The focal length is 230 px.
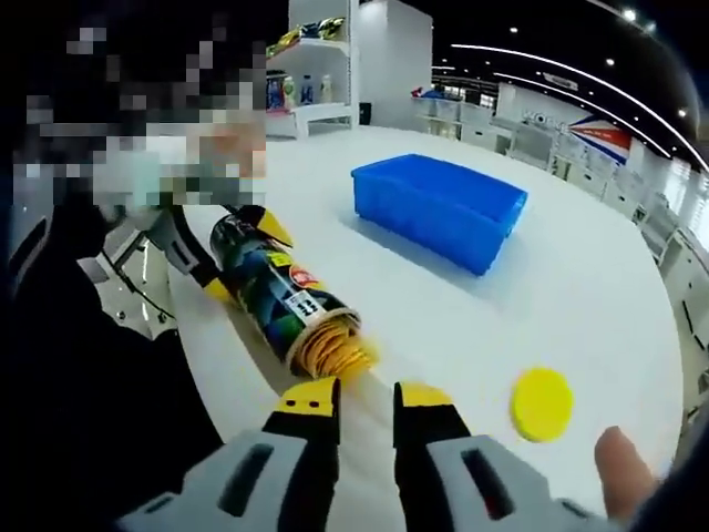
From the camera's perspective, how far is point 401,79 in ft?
7.33

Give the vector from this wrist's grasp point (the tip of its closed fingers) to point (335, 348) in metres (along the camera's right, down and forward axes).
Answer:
(-0.032, -0.003, 0.016)

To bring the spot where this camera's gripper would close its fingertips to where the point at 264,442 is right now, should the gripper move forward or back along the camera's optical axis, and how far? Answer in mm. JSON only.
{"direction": "back", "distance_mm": 79}

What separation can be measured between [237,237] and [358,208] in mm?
196

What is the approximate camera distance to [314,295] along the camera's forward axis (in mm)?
155

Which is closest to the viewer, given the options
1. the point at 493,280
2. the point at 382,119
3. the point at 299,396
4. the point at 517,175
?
the point at 299,396

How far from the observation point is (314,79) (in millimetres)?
1031

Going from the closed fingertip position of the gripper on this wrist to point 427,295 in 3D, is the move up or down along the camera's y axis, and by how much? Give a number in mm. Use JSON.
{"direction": "up", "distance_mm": 26}

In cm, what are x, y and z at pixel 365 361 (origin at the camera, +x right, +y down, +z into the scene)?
(-0.1, 6.1, 14.3)

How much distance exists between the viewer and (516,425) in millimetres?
128

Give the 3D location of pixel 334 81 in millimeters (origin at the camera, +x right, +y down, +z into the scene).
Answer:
(-182, -1032, 988)

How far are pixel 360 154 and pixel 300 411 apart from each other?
72.8cm

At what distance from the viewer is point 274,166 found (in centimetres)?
62.3

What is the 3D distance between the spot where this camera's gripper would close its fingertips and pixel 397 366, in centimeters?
6.2

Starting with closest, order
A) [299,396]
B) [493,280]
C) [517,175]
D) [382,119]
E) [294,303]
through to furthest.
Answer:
[299,396], [294,303], [493,280], [517,175], [382,119]

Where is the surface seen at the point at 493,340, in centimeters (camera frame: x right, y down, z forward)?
(12.2, 7.1, 19.4)

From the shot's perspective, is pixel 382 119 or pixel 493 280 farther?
pixel 382 119

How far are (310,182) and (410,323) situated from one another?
410 millimetres

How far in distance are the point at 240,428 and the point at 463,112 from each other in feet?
9.29

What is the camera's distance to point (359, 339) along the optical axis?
15.9 cm

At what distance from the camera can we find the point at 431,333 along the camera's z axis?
8.11 inches

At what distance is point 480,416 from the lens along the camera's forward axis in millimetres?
141

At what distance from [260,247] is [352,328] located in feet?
0.36

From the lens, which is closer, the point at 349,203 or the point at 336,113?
the point at 349,203

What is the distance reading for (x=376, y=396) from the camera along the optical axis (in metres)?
0.16

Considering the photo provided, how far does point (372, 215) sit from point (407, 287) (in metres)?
0.14

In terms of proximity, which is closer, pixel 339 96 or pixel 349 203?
pixel 349 203
